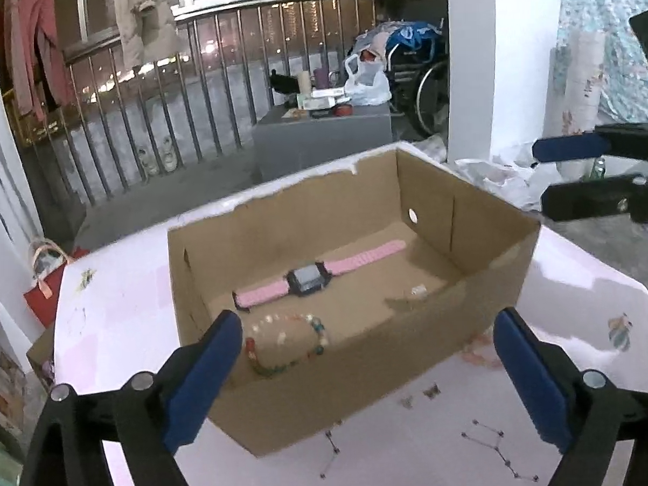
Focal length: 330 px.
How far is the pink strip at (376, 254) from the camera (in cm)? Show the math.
Actual size ≈ 10.6 cm
Opposite edges: (327, 270), (405, 245)
Size in the image = √((405 − 327)² + (270 − 245)²) = 82 px
Distance from the camera = focal length × actual size ÷ size in the image = 330 × 10.6 ÷ 82 = 42.7 cm
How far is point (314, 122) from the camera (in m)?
1.188
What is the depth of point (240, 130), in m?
2.133
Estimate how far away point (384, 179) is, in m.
0.420
